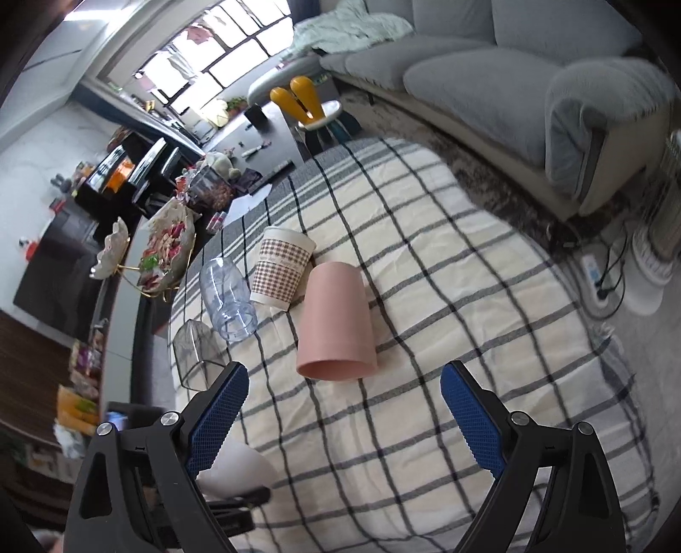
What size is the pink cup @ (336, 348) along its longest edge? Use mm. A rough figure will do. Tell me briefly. About 121 mm.
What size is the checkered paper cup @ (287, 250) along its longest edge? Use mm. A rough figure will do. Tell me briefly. About 94 mm.
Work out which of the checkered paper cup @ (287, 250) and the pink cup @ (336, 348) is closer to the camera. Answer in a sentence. The closer one is the pink cup.
